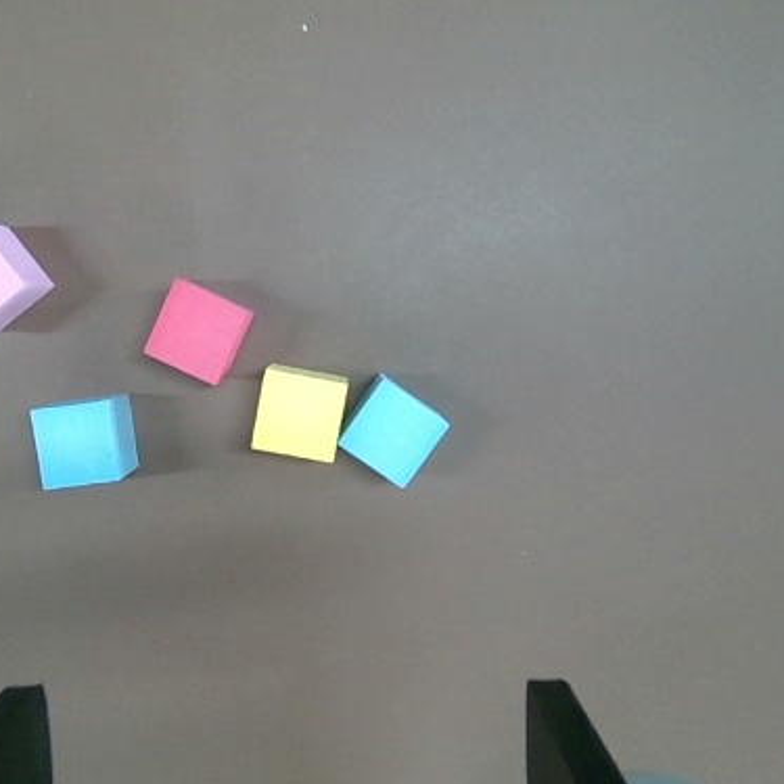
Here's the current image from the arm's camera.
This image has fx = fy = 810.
From the image, the width of the light blue block at pixel column 394, row 431 is estimated at 61 mm.
The true width of the yellow block at pixel column 302, row 404 is 62 mm.
The yellow block at pixel column 302, row 404 and the light blue block at pixel column 394, row 431 sit about 71 mm from each other.
